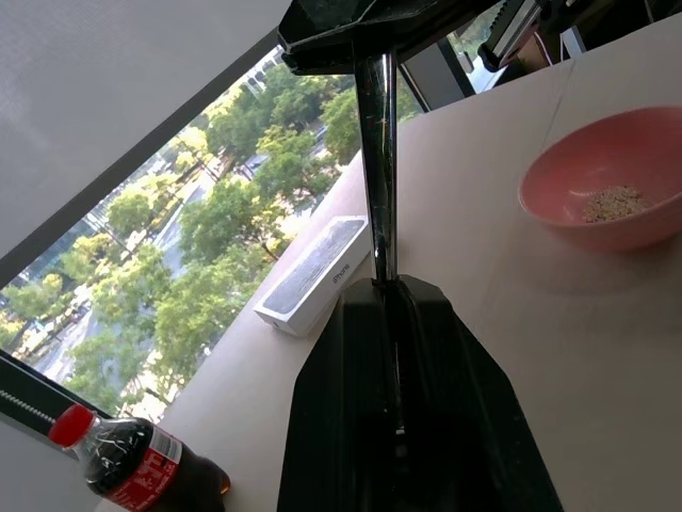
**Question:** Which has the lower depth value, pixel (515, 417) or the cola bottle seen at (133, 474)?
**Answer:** The nearer one is pixel (515, 417).

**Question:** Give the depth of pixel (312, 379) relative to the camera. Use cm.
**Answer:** Roughly 6.9 centimeters.

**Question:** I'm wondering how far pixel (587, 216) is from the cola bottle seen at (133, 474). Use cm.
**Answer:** It comes to 38.9 centimeters.

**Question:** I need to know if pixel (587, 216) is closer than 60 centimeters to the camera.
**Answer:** yes

